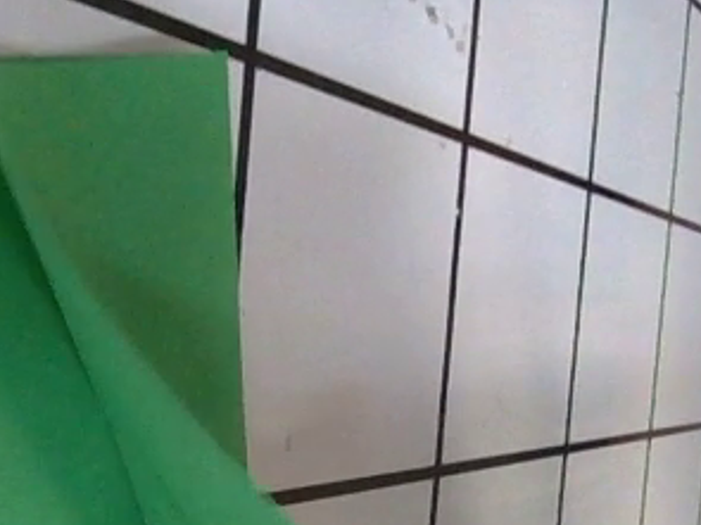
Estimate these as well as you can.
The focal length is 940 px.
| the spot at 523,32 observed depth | 0.321 metres |
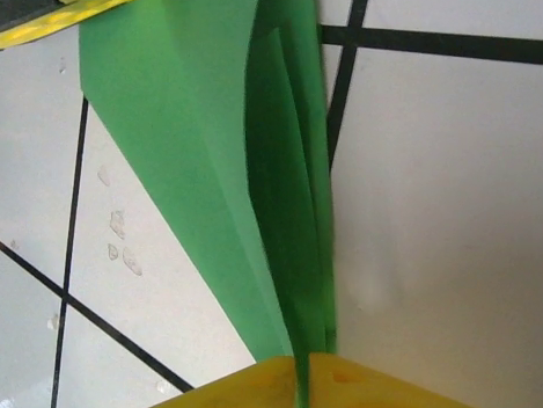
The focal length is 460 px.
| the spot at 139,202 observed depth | 0.143 metres |
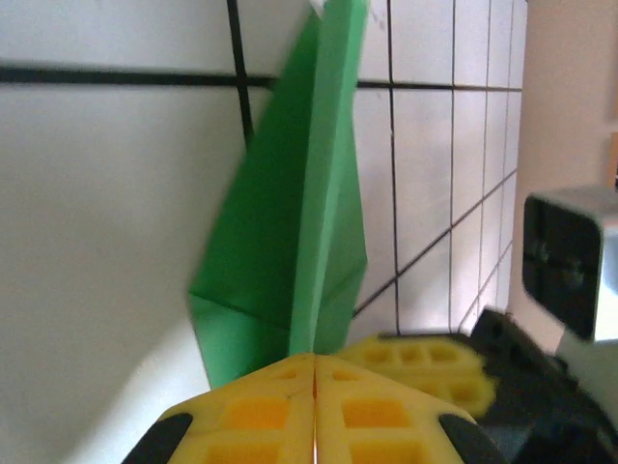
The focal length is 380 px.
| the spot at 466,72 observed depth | 0.282 metres |
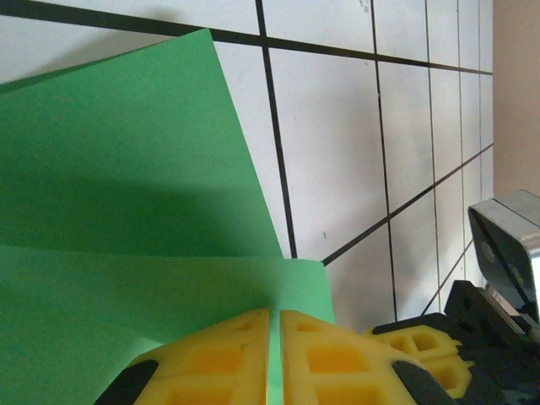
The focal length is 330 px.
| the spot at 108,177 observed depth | 0.085 metres |
